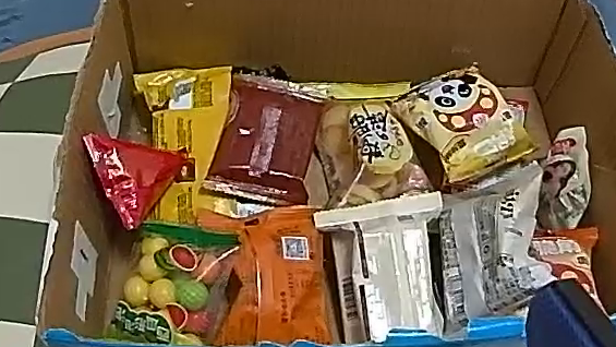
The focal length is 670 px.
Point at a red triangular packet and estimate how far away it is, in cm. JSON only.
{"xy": [132, 176], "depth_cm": 34.8}
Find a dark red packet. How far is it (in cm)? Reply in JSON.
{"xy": [267, 139], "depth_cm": 38.7}
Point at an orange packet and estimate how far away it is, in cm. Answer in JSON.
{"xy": [282, 274], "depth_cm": 34.1}
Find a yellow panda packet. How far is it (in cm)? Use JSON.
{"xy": [468, 127], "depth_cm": 39.2}
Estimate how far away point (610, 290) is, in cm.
33.4
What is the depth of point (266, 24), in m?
0.430
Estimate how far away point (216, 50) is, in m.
0.439
